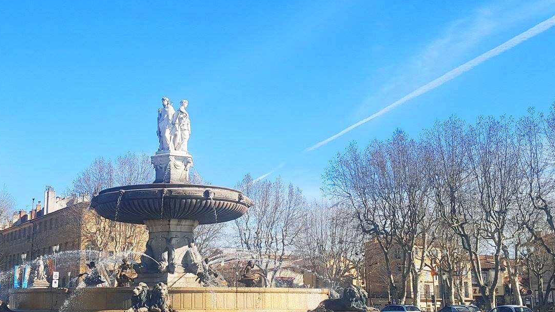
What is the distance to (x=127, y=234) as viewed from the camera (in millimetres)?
47154

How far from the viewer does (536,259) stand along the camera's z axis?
53.6 metres

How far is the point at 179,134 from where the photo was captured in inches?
988

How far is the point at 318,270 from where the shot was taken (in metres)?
53.0

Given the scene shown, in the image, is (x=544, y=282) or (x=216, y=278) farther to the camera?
(x=544, y=282)

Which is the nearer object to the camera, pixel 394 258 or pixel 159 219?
pixel 159 219

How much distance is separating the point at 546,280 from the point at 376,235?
41917 mm

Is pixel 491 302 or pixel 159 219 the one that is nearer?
pixel 159 219

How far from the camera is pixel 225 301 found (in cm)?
1861

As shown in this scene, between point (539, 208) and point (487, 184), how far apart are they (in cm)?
291

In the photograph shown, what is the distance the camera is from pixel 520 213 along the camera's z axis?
40364mm

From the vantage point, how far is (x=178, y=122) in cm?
2515

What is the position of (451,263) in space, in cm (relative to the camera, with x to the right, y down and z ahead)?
(1119, 697, 4765)

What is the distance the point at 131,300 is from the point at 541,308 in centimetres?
3299

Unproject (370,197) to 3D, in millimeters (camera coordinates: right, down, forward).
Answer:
(5486, 2473, 43590)

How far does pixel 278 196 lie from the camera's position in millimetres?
49457

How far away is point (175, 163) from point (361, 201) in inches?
837

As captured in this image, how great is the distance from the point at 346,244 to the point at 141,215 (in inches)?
1244

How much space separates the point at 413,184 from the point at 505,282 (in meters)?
40.4

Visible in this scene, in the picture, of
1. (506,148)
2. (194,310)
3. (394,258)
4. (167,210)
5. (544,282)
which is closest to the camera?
(194,310)

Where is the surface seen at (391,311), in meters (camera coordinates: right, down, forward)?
(6.18, 8.49, 40.01)

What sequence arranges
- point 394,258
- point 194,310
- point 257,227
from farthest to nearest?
point 394,258
point 257,227
point 194,310

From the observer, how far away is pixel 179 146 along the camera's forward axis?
25112 millimetres
